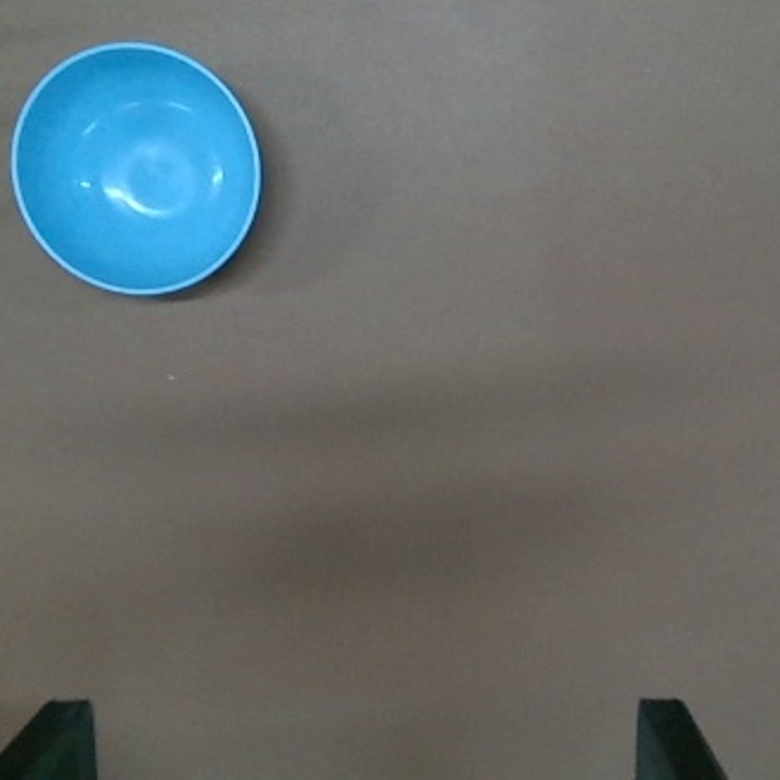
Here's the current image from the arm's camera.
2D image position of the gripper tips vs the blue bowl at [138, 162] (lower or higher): Lower.
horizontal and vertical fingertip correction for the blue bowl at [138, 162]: Left: 0.159 m, up: 0.152 m.
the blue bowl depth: 0.535 m.
